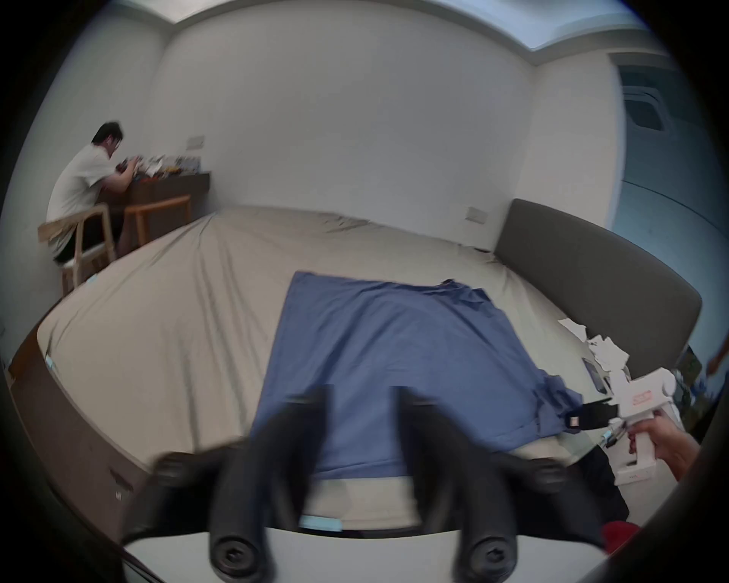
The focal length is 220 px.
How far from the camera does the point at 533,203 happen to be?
42.77 inches

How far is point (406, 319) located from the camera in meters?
0.508

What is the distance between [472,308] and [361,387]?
47.6cm

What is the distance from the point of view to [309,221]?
1.130 metres

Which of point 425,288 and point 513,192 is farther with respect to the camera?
point 513,192

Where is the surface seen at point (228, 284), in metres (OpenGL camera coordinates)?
(-0.338, 0.019, -0.466)

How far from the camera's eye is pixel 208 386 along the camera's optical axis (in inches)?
9.54

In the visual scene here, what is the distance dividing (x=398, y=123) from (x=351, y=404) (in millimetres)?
1510

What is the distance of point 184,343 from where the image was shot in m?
0.285

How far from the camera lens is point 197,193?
111.0 centimetres

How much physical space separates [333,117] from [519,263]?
1.551 meters

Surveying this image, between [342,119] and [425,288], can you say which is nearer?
[425,288]

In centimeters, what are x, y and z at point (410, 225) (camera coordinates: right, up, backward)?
(32.1, 47.1, -145.4)

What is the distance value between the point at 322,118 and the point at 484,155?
3.713 feet

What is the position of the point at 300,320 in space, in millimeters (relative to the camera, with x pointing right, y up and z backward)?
(-131, -57, -423)

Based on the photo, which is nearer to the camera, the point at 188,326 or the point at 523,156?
the point at 188,326

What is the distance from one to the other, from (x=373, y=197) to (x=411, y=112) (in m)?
0.655

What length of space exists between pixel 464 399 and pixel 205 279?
636 mm

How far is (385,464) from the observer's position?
0.218 metres

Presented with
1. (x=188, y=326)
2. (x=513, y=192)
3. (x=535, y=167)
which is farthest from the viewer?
(x=513, y=192)

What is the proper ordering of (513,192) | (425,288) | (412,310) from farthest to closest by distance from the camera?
1. (513,192)
2. (425,288)
3. (412,310)

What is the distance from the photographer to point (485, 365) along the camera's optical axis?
1.350ft

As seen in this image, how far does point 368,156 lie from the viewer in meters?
1.215
